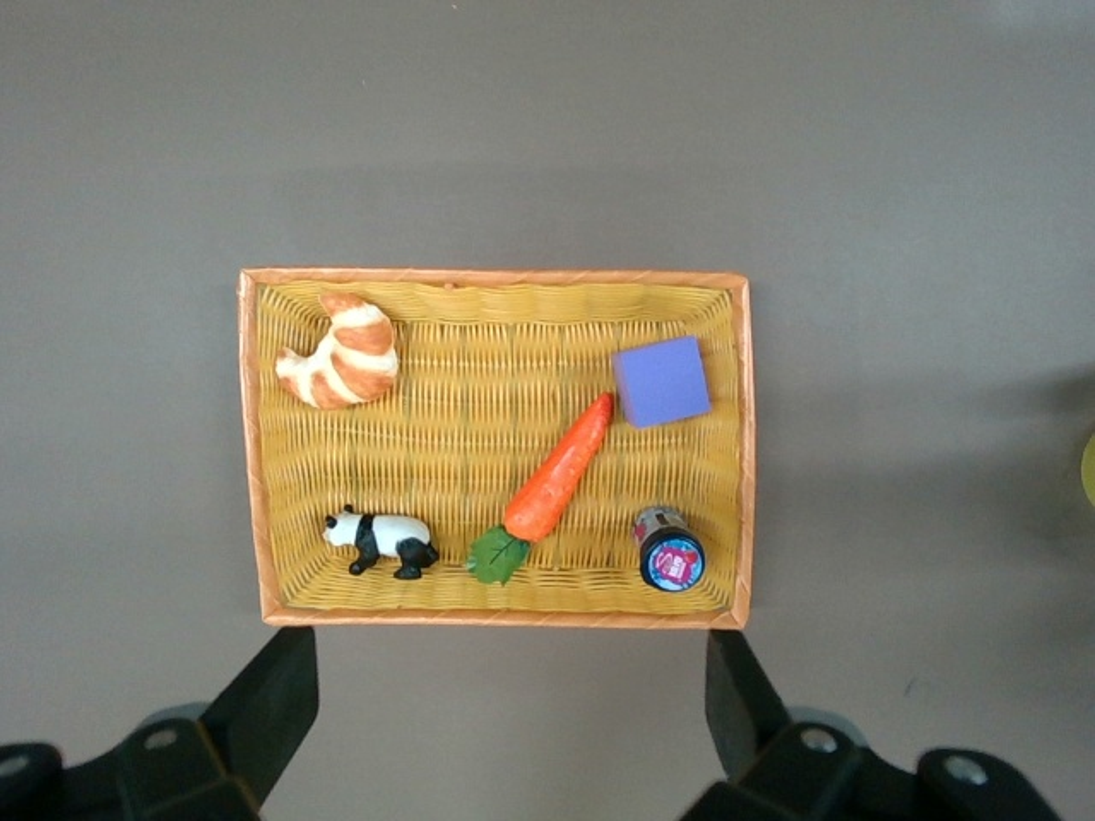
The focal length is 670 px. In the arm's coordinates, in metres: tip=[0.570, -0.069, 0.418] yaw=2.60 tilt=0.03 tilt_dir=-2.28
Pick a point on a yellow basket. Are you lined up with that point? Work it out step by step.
Yellow basket: at (507, 351)
Spot straight below the gripper: (540, 461)
Offset right in the picture ≈ -0.025 m
Offset up in the picture ≈ 0.096 m
Picture right, in the arm's axes = (cos(yaw), sin(yaw)) = (cos(2.60), sin(2.60)) = (-0.857, 0.516)
Picture up, in the arm's axes = (-sin(yaw), cos(yaw)) = (-0.516, -0.857)
Move = offset right × picture right + offset up × picture up = -0.025 × (-0.857, 0.516) + 0.096 × (-0.516, -0.857) = (-0.028, -0.095) m
Goal = tip + move = (0.570, -0.069) + (-0.028, -0.095) = (0.542, -0.164) m
Distance to move = √((-0.028)² + (-0.095)²) = 0.099 m
Lined up (within 0.02 m)? 0.099 ≥ 0.02, so no
